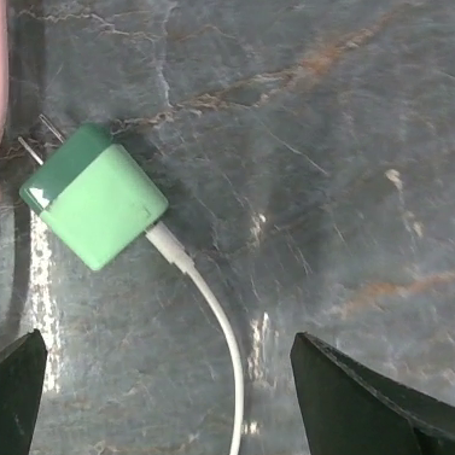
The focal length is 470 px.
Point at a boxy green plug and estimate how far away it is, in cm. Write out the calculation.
Position in the image: (89, 192)
Edge pixels: (53, 154), (136, 237)
Apparent span = sqrt((136 - 53)^2 + (237 - 154)^2) = 117 px
True span ≈ 4.4 cm
Distance from the camera = focal length * true span / apparent span = 470 * 4.4 / 117 = 17.7 cm
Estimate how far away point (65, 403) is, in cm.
23.3
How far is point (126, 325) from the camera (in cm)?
22.0
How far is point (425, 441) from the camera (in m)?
0.073
